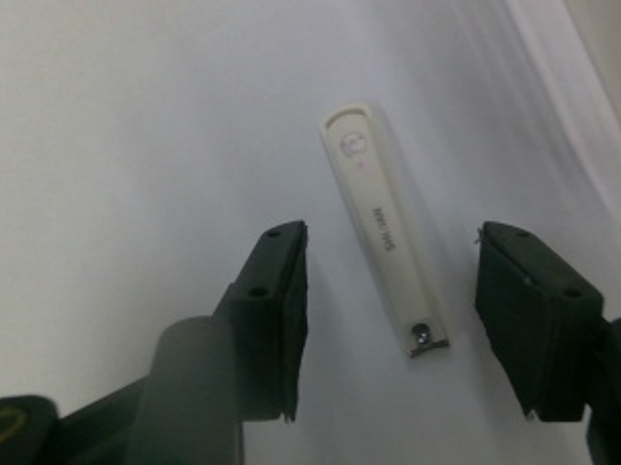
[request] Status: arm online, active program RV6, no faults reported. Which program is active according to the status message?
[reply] The active program is RV6.
[request] Where along the depth axis is the white nail clipper at pixel (x=386, y=230), counting from the camera in cm? A rough figure will do. Write numbers in words.
[reply] Thirteen centimetres.
[request] the point at (x=439, y=443) vs the point at (x=99, y=107), which is further away
[reply] The point at (x=99, y=107).
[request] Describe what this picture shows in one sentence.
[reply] A pale nail clipper lies on a plain white surface between the two dark jaws of a gripper.
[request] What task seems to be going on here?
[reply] Picking up a nail clipper
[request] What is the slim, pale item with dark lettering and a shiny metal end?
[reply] A nail clipper
